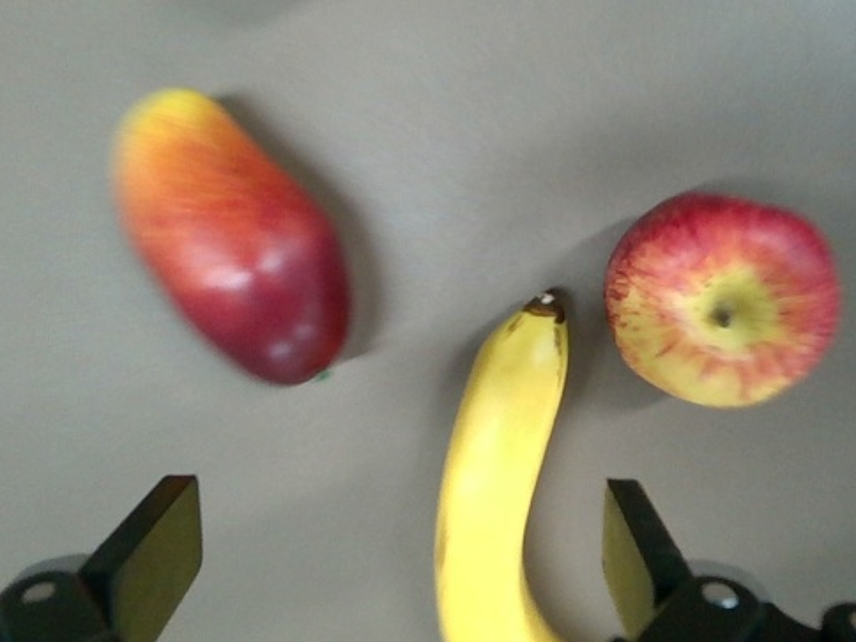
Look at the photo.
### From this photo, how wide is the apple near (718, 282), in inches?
Approx. 2.8 inches

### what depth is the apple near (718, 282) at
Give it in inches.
Approx. 8.4 inches

